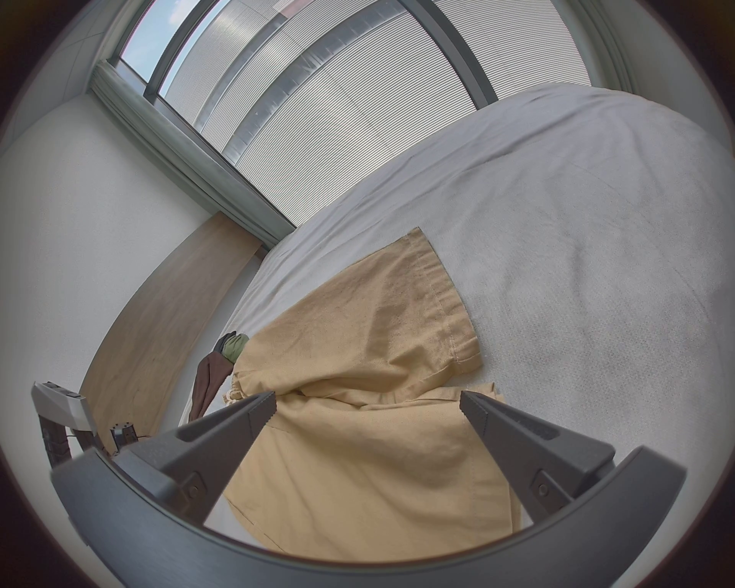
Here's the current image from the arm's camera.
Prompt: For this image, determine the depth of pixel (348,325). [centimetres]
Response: 25.0 centimetres.

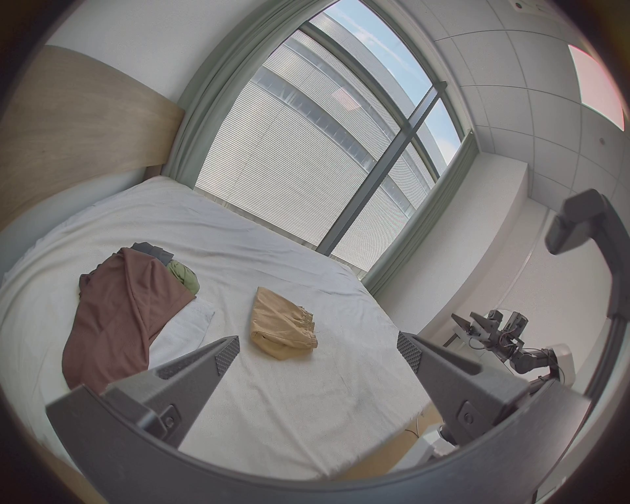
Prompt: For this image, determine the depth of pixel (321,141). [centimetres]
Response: 129.3 centimetres.

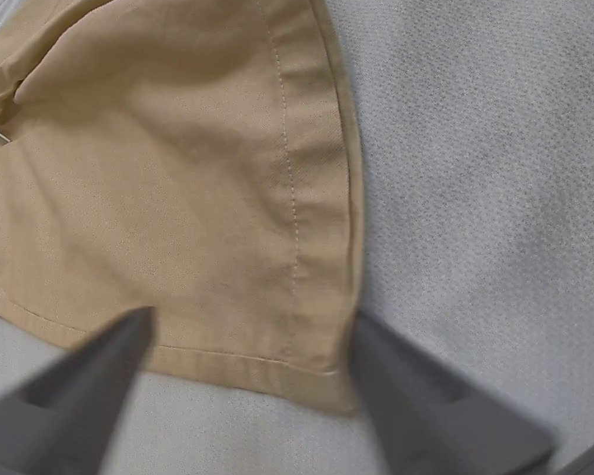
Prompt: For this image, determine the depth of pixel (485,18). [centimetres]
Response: 8.2 centimetres.

